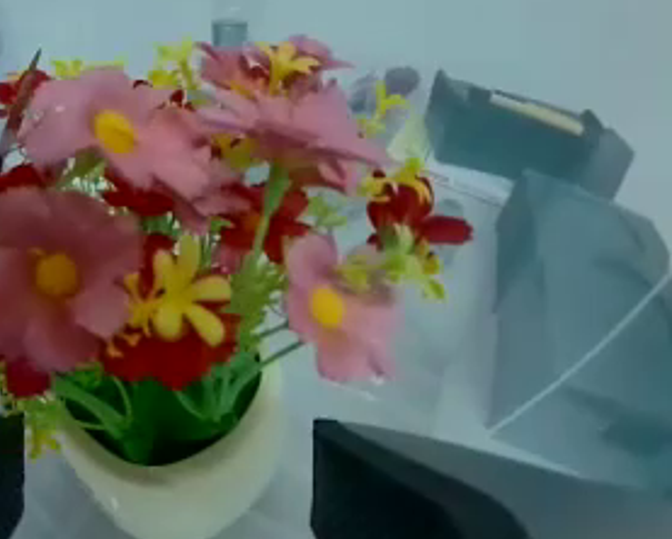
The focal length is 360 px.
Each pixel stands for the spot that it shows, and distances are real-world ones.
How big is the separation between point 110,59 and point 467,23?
0.77 meters

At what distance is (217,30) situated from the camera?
57.7 cm

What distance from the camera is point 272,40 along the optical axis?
61.3 cm

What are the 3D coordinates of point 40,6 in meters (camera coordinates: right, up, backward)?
(-0.712, 0.729, -0.612)

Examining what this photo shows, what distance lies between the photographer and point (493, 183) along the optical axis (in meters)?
0.47

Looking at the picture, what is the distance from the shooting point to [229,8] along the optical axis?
0.58 metres

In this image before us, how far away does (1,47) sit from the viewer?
0.71 meters

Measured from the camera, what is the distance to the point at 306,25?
0.58 m

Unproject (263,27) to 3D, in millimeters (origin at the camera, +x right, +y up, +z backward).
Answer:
(-100, 441, -598)

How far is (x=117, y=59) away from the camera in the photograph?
69.0 cm

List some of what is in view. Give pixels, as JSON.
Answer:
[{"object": "pot", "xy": [166, 479]}]

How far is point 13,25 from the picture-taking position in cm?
65.5
